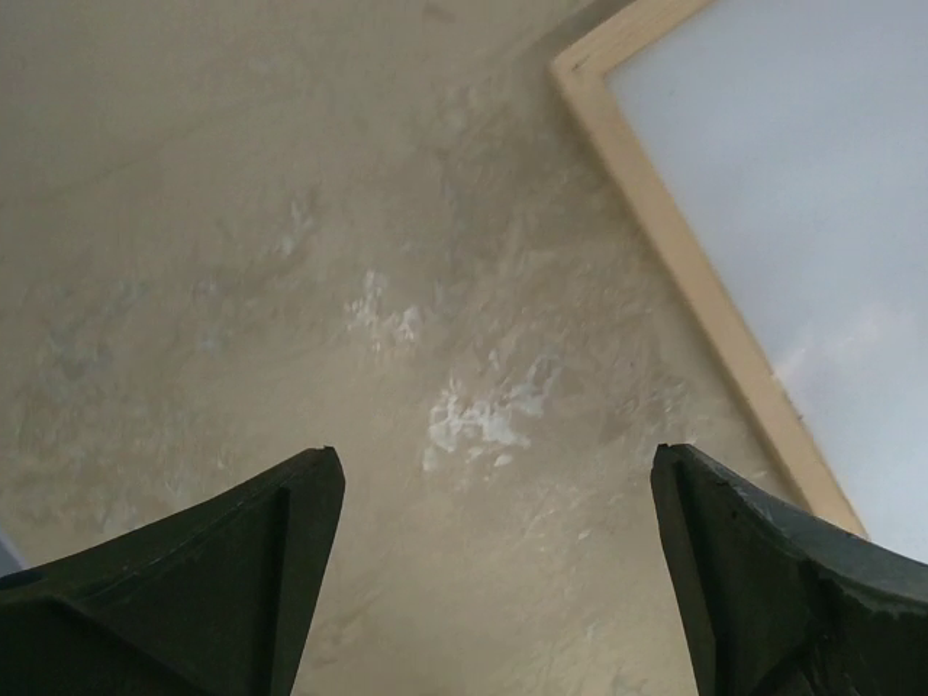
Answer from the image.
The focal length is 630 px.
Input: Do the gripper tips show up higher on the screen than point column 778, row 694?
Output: Yes.
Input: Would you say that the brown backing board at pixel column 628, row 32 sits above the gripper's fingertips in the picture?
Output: Yes.
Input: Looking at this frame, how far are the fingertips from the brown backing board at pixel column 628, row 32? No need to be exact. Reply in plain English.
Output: Around 182 millimetres, I'd say.
